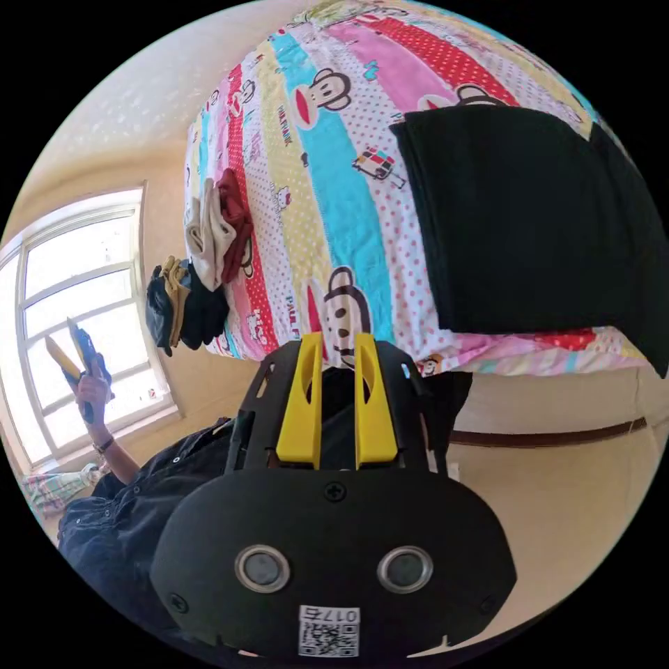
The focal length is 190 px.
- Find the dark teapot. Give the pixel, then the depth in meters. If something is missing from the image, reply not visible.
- not visible
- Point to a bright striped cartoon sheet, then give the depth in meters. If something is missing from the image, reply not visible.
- (x=334, y=174), 0.303 m
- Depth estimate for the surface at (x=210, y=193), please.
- 0.431 m.
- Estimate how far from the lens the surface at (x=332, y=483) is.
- 0.047 m.
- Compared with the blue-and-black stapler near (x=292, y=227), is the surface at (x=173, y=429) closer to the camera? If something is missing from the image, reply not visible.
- not visible
